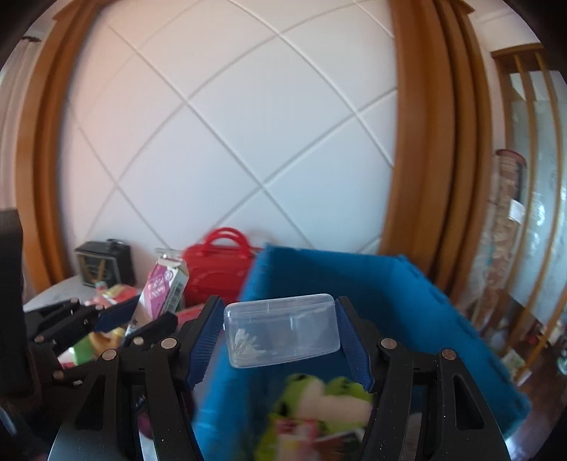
Tell me the distance from the camera to the point at [234, 108]. [centimeters] Digits only. 61.0
Determine the distance from the blue bin at [407, 301] to the point at [178, 95]. [centimeters] Digits only. 94.4
I want to know how far the blue bin at [407, 301] is from the camera. [centimeters] Digits only. 46.0
Quick one: how much further out is the point at [297, 408] than the point at [97, 311] in centimeters? Digits only. 21.5
Is the camera closer to the point at [224, 373] than to the point at [178, 95]? yep
